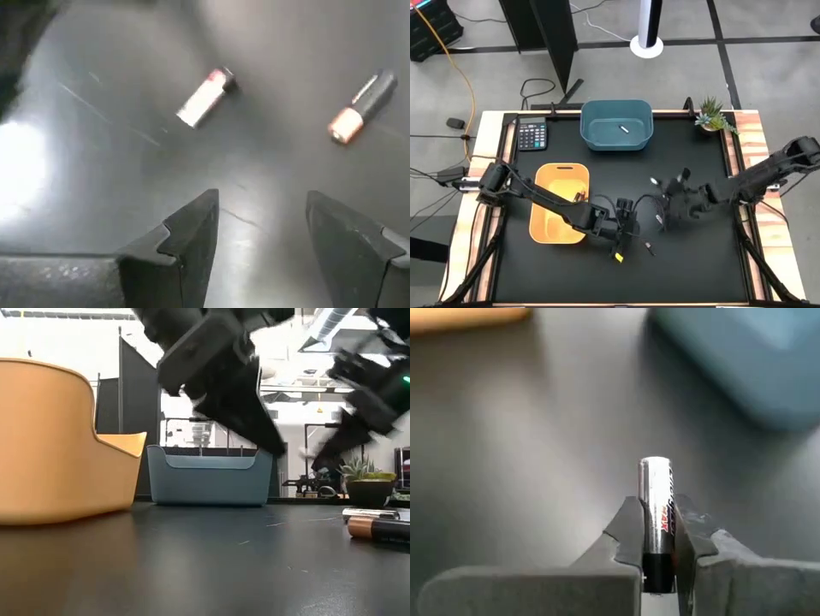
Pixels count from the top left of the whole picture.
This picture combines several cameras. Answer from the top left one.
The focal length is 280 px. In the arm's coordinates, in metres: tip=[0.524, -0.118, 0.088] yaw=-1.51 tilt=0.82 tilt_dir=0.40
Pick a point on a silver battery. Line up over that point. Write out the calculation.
Silver battery: pixel (206, 96)
Going straight down, the gripper lands at: (293, 231)
Error right in the picture: about -0.053 m
Error up in the picture: about 0.096 m
Picture right, in the arm's axes = (cos(yaw), sin(yaw)) = (cos(-1.51), sin(-1.51)) = (0.061, -0.998)
Picture up, in the arm's axes = (-sin(yaw), cos(yaw)) = (0.998, 0.061)
Move = error right * picture right + error up * picture up = -0.053 * (0.061, -0.998) + 0.096 * (0.998, 0.061) = (0.093, 0.059) m
Target = tip + move = (0.524, -0.118) + (0.093, 0.059) = (0.617, -0.059) m
Length of the move = sqrt(0.093^2 + 0.059^2) = 0.110 m
Lined up before moving (within 0.02 m)? 0.110 >= 0.02, so no
